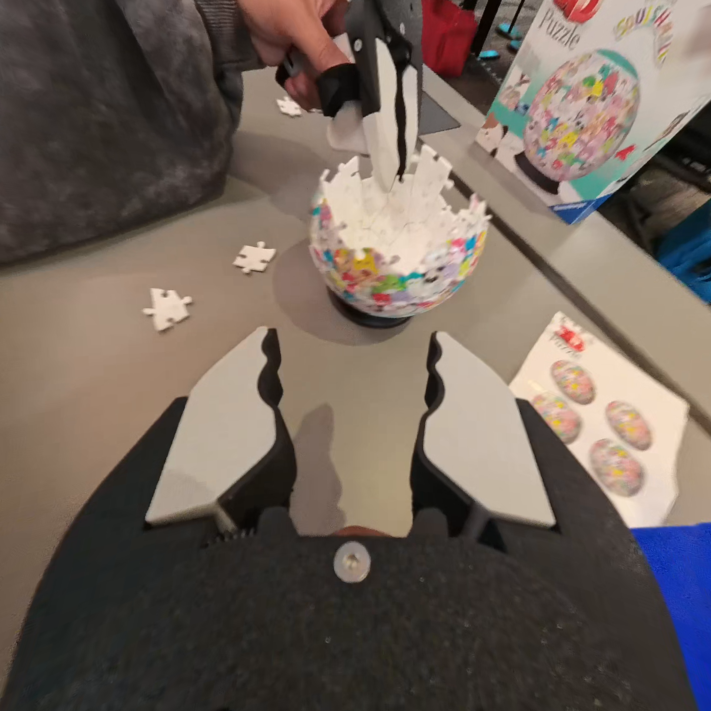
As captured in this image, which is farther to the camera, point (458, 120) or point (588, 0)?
point (458, 120)

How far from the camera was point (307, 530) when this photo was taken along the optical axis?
193 mm

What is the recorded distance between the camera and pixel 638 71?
0.953 ft

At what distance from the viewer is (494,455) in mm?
72

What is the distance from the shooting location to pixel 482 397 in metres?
0.089

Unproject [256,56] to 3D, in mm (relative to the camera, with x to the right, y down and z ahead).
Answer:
(-85, -257, 256)

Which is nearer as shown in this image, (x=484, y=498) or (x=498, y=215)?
(x=484, y=498)

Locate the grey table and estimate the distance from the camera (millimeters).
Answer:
(96, 384), 209 millimeters

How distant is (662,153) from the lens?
1160 millimetres

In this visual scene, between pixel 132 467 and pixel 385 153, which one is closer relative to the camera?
pixel 132 467

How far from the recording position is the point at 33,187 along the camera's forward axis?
214 mm

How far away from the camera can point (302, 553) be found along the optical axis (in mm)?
50

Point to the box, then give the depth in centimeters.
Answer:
(600,107), 32.4 centimeters

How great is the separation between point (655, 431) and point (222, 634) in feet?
1.237

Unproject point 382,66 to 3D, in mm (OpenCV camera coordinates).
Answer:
(19, -205, 211)

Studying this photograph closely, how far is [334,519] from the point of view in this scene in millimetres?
199

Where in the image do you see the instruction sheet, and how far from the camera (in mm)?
(600, 419), 270 mm

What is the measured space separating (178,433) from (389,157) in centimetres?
25.2

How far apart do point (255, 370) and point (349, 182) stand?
0.207m

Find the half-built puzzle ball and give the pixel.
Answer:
[396,250]

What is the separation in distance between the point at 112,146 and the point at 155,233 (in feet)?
0.216
